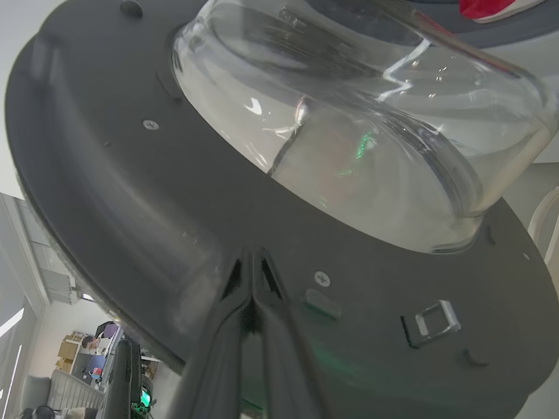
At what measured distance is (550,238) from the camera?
1.717ft

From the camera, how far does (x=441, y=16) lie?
0.342 meters

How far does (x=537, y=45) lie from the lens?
0.315 meters

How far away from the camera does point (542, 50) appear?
1.039 ft

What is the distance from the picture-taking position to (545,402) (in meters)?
0.441

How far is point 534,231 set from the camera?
0.551m
